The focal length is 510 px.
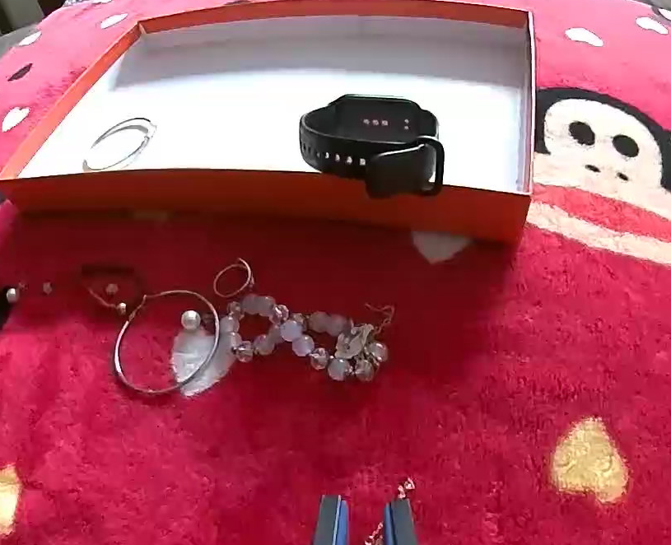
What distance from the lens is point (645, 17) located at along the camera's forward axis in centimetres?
36.2

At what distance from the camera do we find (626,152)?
0.788 feet

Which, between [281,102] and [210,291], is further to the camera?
[281,102]

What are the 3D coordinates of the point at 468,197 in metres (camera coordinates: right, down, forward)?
(0.050, -0.030, 0.190)

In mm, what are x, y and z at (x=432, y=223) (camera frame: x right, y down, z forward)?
(40, -21, 209)

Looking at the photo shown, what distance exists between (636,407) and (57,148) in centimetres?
36.2

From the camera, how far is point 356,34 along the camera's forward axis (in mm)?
329

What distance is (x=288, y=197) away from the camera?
0.218 m

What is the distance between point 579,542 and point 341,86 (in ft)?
0.866

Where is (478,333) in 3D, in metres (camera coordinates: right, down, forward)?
(0.053, 0.022, 0.183)

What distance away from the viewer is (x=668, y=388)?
159 mm

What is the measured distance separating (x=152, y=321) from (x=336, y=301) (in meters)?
0.079

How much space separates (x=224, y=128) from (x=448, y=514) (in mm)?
234

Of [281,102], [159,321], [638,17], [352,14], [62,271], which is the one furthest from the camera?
[638,17]

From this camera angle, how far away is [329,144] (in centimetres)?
19.1

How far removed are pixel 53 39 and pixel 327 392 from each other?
0.547 meters

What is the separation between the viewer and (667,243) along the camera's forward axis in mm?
200

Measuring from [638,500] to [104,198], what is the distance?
10.92 inches

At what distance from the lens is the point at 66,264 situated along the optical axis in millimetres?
240

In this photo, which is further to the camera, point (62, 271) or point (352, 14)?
point (352, 14)

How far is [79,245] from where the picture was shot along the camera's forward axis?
24.7 cm

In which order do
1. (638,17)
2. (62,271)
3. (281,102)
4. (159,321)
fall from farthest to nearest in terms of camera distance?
(638,17)
(281,102)
(62,271)
(159,321)

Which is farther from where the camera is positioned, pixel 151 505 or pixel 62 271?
pixel 62 271
